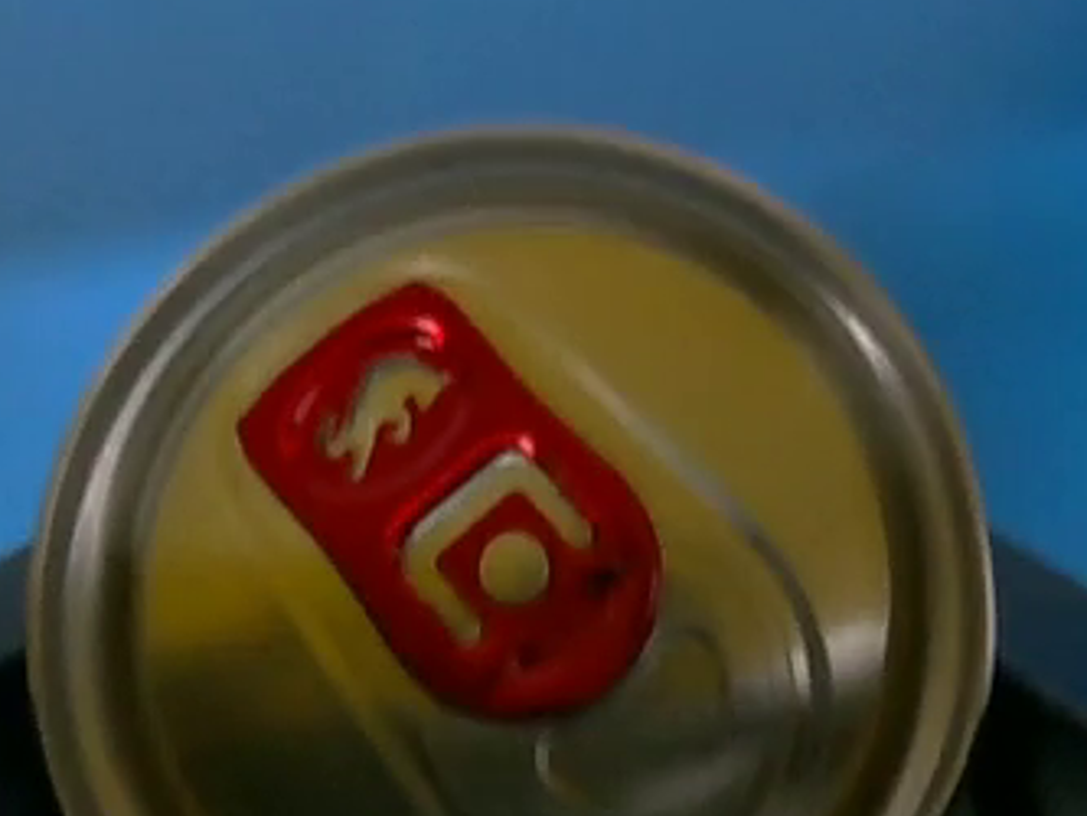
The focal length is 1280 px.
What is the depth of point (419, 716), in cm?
7.2
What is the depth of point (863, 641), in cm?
7.3
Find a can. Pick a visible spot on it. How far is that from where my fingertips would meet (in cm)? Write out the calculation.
Where the fingertips would meet: at (571, 421), depth ≈ 14.9 cm
Can: at (514, 618), depth ≈ 7.2 cm
Ahead = object depth − fingertip depth = 7.2 − 14.9 = -7.7 cm
Right of the fingertips ≈ 0.0 cm
Down from the fingertips ≈ 0.2 cm
Straight-line distance = √(ahead² + right² + down²) = √((-7.7)² + 0.0² + 0.2²) = 7.7 cm
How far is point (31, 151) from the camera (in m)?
0.221
